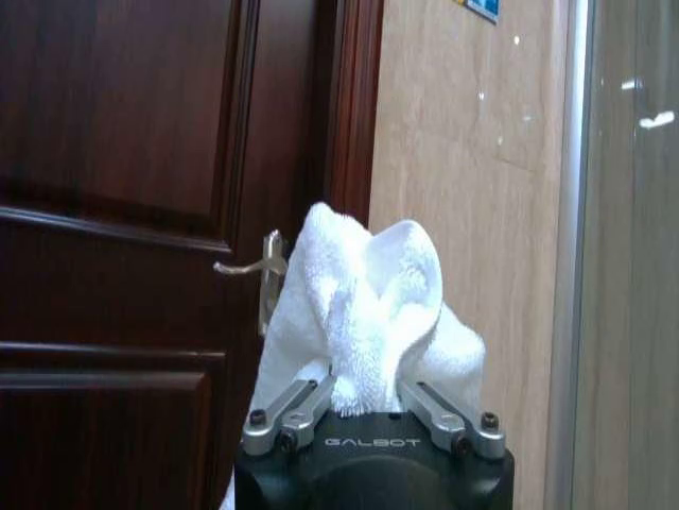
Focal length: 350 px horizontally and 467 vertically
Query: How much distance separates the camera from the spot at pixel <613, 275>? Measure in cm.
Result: 71.6 cm
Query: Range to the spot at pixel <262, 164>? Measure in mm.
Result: 629 mm
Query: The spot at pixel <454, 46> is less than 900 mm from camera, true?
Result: yes
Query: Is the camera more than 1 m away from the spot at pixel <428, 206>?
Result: no
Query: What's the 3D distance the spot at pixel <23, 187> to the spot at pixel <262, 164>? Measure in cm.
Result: 34.2 cm
